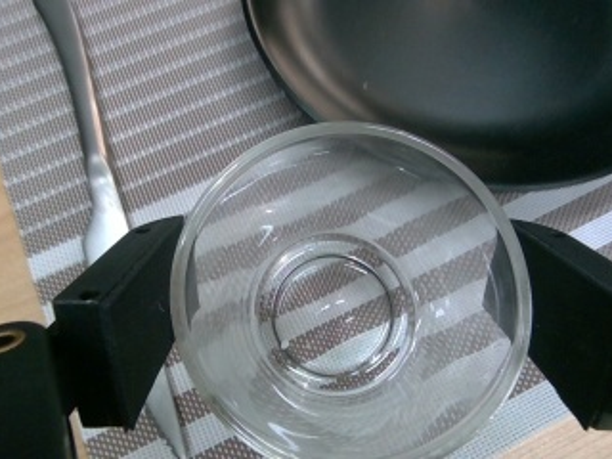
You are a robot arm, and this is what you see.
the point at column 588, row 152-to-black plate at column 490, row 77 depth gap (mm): 27
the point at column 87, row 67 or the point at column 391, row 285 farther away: point at column 87, row 67
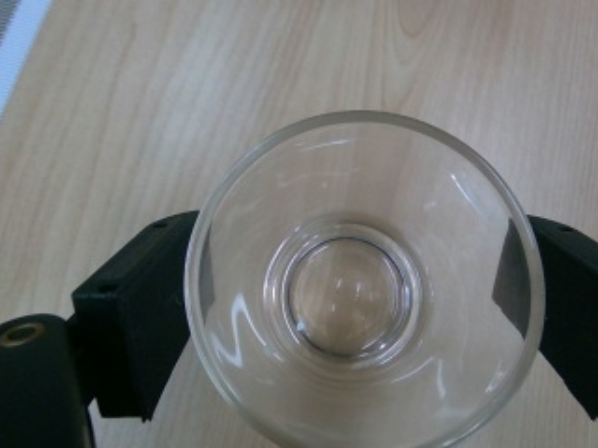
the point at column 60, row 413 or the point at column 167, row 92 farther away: point at column 167, row 92
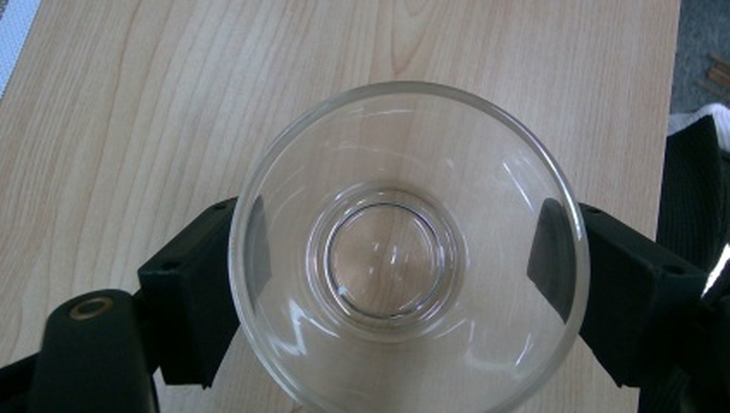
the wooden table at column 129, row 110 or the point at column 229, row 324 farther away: wooden table at column 129, row 110
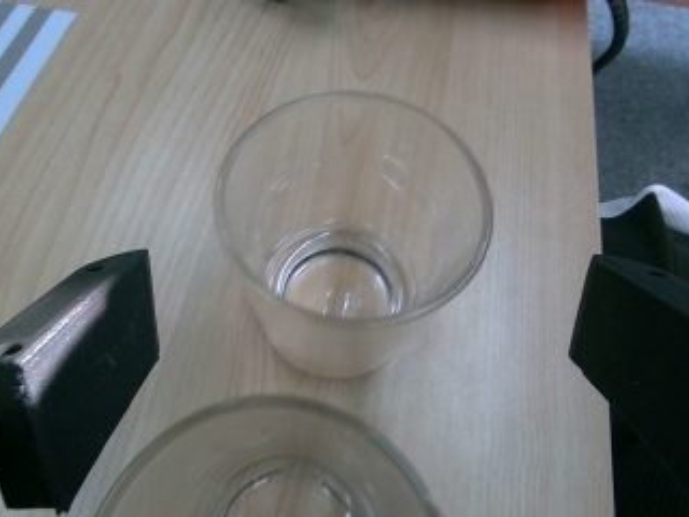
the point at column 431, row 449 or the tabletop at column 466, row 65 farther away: tabletop at column 466, row 65
